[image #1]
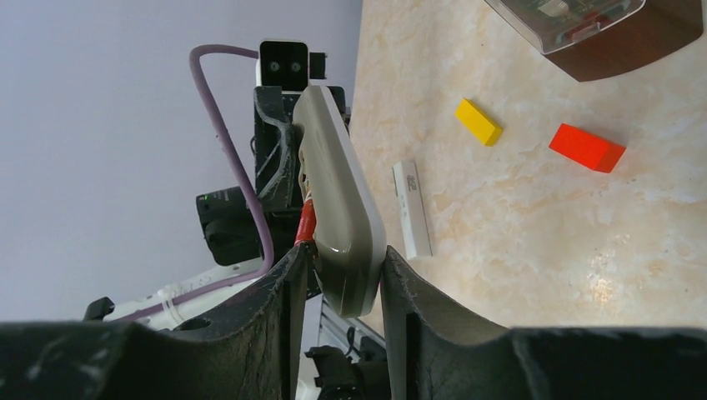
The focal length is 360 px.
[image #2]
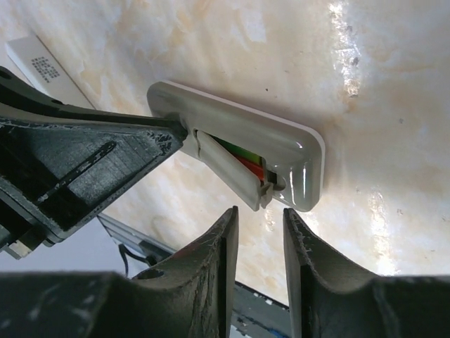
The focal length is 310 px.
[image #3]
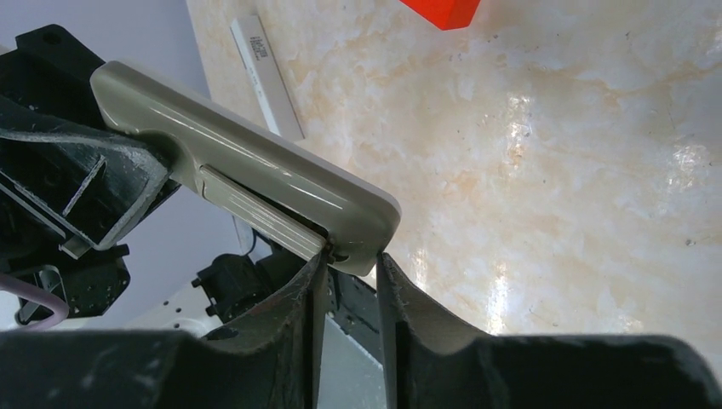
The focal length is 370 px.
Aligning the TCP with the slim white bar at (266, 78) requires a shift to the left.
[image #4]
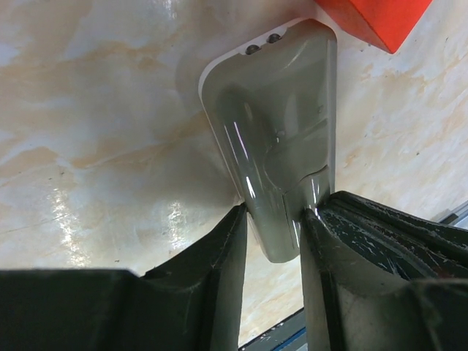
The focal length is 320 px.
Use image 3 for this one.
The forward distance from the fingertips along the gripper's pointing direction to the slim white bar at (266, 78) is 31cm.
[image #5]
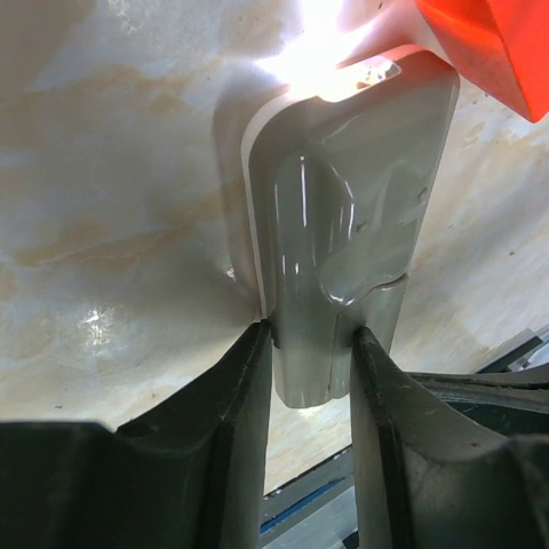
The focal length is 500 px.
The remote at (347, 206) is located 6cm from the end effector's fingertips.
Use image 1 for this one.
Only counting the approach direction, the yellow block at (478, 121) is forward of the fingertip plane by 28cm.
